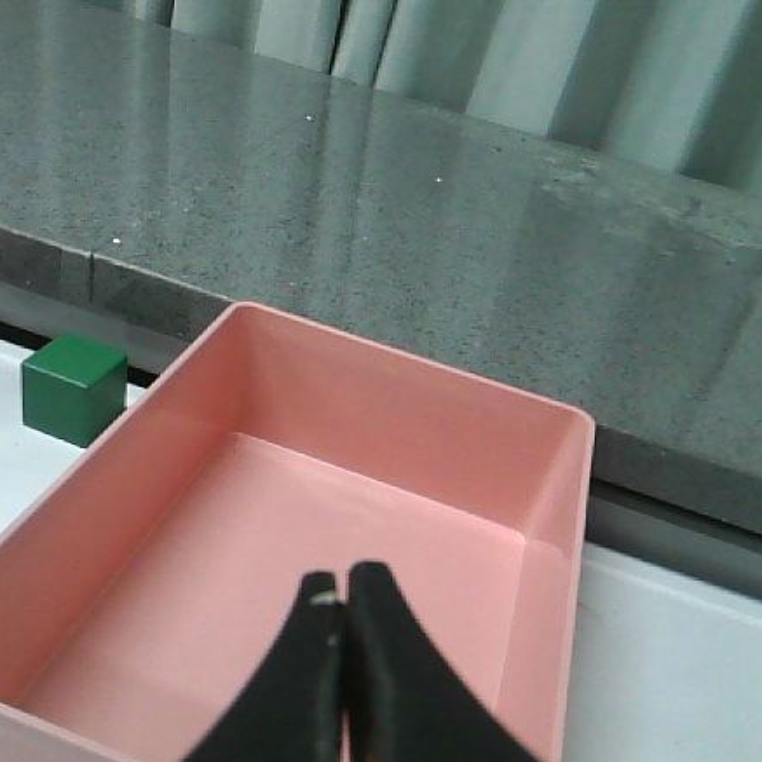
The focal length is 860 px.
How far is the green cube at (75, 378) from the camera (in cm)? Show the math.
True size ≈ 6.7 cm
Endpoints: (56, 436), (88, 340)
Size in the image = √((88 − 56)² + (436 − 340)²) = 101 px
Distance = focal length × true size ÷ size in the image = 860 × 6.7 ÷ 101 = 57.0 cm
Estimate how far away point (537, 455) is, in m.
0.541
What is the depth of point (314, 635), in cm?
9.3
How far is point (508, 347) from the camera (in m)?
0.598
